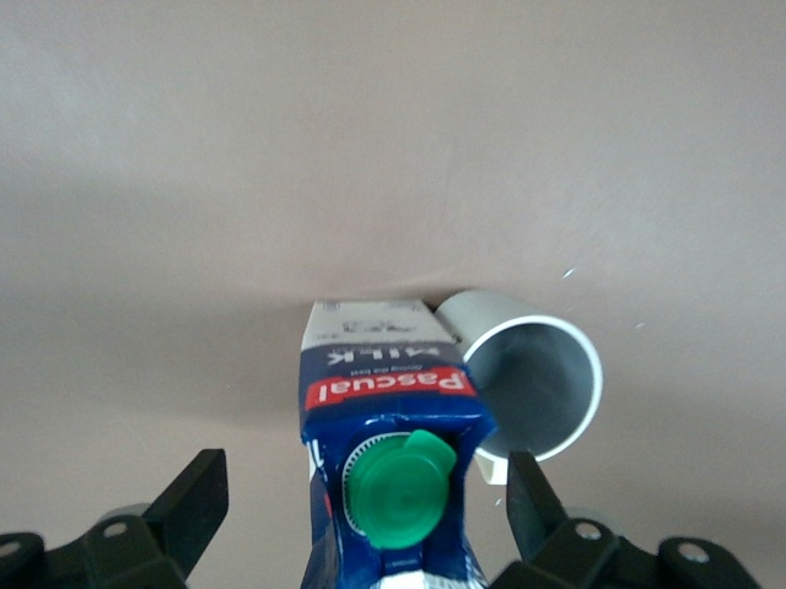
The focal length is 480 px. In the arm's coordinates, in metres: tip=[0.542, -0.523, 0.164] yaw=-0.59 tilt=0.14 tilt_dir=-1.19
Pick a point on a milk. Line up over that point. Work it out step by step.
Milk: at (382, 431)
Going straight down, the gripper lands at: (366, 479)
Gap right in the image ~ 0.006 m
Gap up in the image ~ 0.018 m
Image right, in the arm's axes = (cos(yaw), sin(yaw)) = (cos(-0.59), sin(-0.59)) = (0.831, -0.556)
Image up, in the arm's axes = (-sin(yaw), cos(yaw)) = (0.556, 0.831)
Move = gap right * image right + gap up * image up = 0.006 * (0.831, -0.556) + 0.018 * (0.556, 0.831) = (0.015, 0.012) m
Target = tip + move = (0.542, -0.523) + (0.015, 0.012) = (0.557, -0.511) m
Length of the move = sqrt(0.015**2 + 0.012**2) = 0.019 m
Lined up before moving (within 0.02 m)? 0.019 < 0.02, so yes
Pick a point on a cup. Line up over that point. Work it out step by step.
Cup: at (531, 382)
Going straight down, the gripper lands at: (366, 479)
Gap right in the image ~ 0.110 m
Gap up in the image ~ -0.015 m, ignoring height (the point only appears above the landing spot because of the viewpoint)
Image right, in the arm's axes = (cos(yaw), sin(yaw)) = (cos(-0.59), sin(-0.59)) = (0.831, -0.556)
Image up, in the arm's axes = (-sin(yaw), cos(yaw)) = (0.556, 0.831)
Move = gap right * image right + gap up * image up = 0.110 * (0.831, -0.556) + (-0.015) * (0.556, 0.831) = (0.083, -0.074) m
Target = tip + move = (0.542, -0.523) + (0.083, -0.074) = (0.625, -0.597) m
Length of the move = sqrt(0.083**2 + (-0.074)**2) = 0.111 m
Lined up before moving (within 0.02 m)? 0.111 >= 0.02, so no
